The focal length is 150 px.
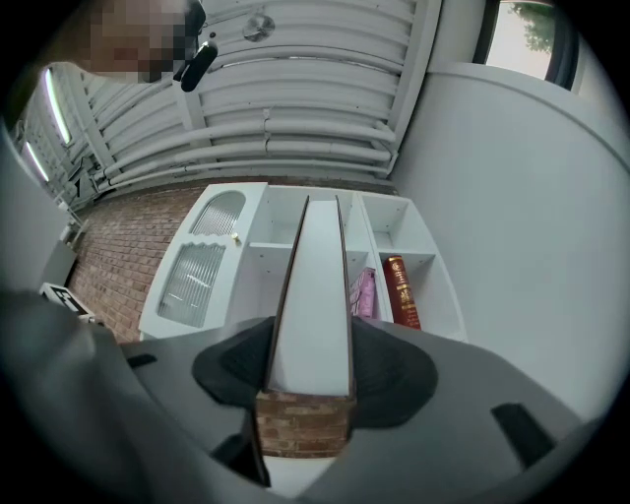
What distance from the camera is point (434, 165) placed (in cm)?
75.1

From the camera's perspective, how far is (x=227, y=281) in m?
0.36

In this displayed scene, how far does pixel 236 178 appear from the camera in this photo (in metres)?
1.18

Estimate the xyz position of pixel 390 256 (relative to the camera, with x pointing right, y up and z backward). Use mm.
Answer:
(251, -31, -460)

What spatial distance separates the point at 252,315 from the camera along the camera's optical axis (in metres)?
0.48

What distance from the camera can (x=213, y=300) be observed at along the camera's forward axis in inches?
12.74

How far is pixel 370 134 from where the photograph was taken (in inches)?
33.97

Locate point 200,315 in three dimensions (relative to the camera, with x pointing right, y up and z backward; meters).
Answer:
(-0.289, -0.174, -0.304)

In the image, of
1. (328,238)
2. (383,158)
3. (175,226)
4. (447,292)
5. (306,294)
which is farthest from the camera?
(383,158)

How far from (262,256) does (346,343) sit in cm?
45.1

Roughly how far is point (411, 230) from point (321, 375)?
2.380ft

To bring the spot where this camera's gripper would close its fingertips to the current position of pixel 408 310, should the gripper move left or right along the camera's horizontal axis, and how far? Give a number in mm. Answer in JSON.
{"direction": "right", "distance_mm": 263}

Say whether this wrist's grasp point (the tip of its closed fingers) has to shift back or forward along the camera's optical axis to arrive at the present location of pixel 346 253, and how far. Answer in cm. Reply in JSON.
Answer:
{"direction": "forward", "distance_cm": 36.4}

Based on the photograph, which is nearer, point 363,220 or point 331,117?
point 363,220

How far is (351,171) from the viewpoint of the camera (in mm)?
1278

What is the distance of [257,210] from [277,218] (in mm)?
251

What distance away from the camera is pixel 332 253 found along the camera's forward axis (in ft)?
0.38

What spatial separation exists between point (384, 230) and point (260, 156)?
3.711ft

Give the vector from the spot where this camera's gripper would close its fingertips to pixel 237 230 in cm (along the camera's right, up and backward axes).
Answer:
(-24.1, 10.5, -34.3)

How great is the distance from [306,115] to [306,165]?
51.0cm

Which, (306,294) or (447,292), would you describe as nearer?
(306,294)

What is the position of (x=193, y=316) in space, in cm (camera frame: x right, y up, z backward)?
(-31.1, -17.9, -30.0)

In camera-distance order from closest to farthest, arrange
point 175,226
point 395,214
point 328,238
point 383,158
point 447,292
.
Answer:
point 328,238 → point 447,292 → point 395,214 → point 175,226 → point 383,158

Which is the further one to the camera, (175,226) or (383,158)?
(383,158)

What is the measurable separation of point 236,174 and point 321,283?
148.7cm

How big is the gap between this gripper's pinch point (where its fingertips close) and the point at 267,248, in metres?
0.37

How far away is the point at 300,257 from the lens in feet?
0.38
